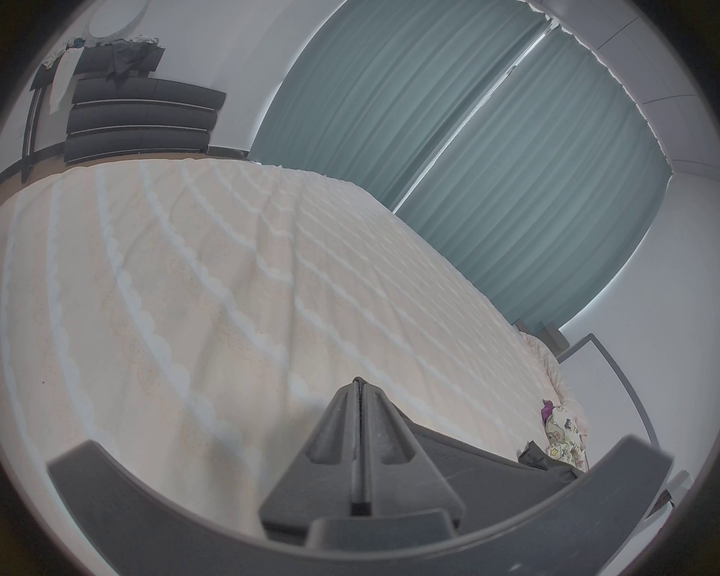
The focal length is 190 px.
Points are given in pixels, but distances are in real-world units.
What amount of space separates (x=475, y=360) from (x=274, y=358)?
0.44m

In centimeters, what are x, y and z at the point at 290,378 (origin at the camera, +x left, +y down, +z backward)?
(6.1, 7.9, -15.7)

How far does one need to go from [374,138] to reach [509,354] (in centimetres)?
158.4

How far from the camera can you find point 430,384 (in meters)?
0.26

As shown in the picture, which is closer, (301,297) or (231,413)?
(231,413)

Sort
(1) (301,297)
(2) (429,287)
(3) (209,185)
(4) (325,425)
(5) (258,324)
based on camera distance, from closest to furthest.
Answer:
(4) (325,425), (5) (258,324), (1) (301,297), (3) (209,185), (2) (429,287)

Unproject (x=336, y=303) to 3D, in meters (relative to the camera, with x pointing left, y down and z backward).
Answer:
(0.031, 0.020, -0.263)

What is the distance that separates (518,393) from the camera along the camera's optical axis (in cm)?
43.9

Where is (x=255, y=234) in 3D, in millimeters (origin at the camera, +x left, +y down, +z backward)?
(151, -79, -259)

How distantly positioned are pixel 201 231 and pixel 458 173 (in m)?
1.52

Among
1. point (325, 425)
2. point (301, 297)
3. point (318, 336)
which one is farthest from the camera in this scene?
point (301, 297)

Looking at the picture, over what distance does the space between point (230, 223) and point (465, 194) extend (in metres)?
1.48

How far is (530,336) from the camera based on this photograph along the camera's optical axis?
1118 mm

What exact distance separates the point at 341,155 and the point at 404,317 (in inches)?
59.18

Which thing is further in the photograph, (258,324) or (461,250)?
(461,250)

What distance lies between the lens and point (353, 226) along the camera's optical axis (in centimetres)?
52.1

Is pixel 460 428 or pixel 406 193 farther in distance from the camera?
pixel 406 193

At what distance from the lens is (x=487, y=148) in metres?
1.03

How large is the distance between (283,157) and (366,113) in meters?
0.82

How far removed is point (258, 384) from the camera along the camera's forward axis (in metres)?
0.14

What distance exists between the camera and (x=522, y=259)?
1253 millimetres

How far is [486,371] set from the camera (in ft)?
1.31

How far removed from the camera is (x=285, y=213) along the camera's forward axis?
346 millimetres
